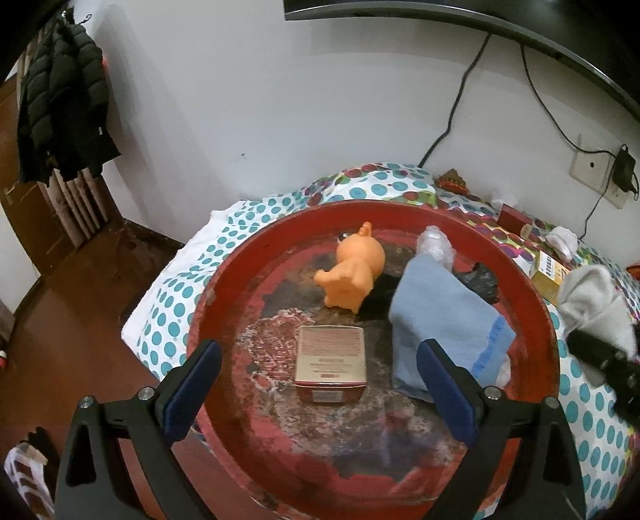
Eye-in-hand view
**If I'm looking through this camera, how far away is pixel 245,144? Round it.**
It's about 57 centimeters away.

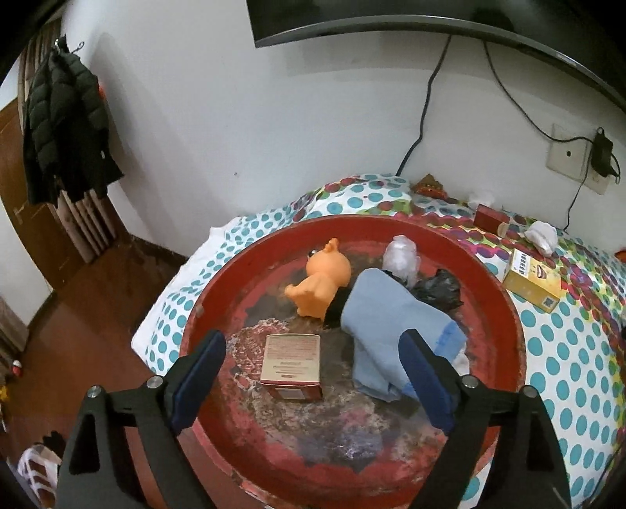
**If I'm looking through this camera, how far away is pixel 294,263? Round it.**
It's about 31 centimeters away.

